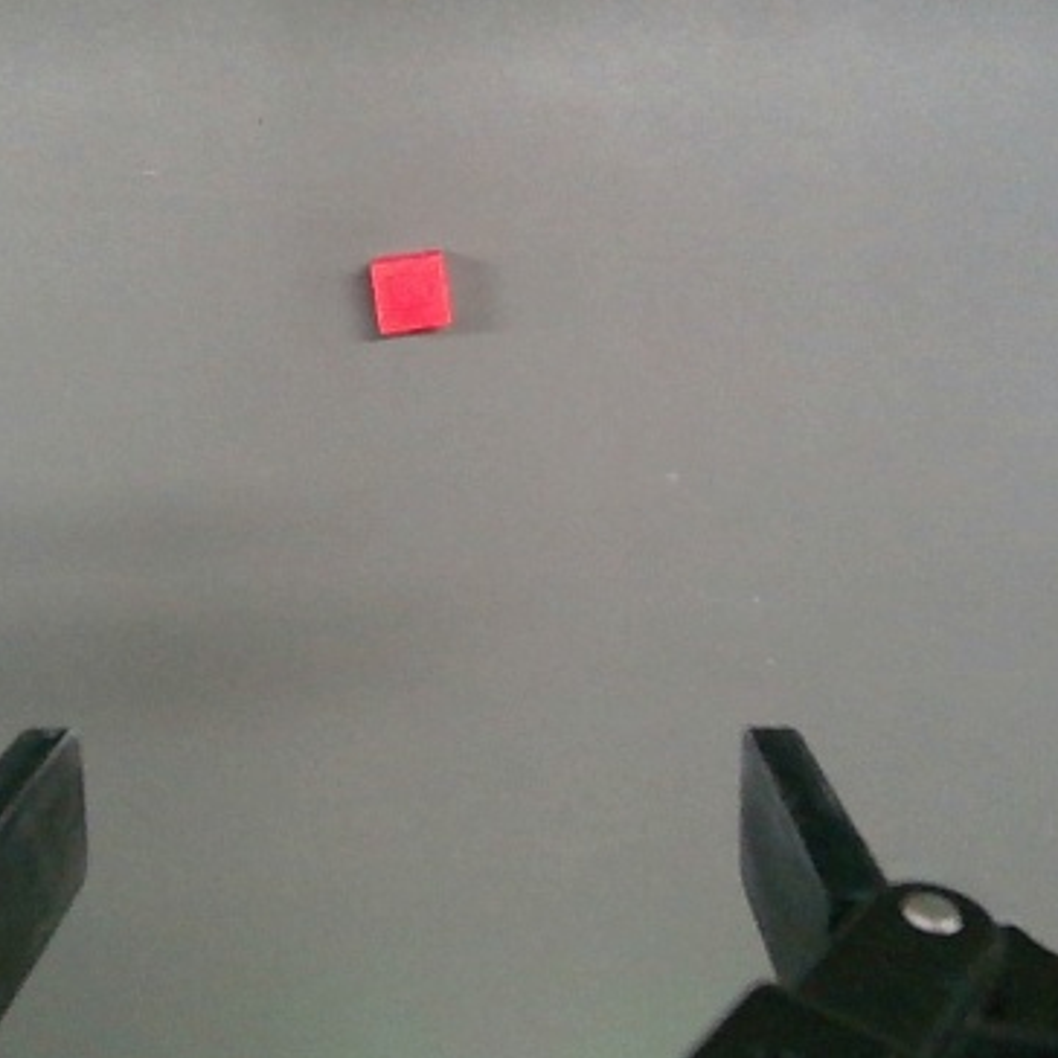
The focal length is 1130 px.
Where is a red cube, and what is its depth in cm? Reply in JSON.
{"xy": [408, 280], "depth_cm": 56.9}
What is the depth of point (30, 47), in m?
0.568
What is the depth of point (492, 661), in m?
0.632
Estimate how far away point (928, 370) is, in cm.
61.1
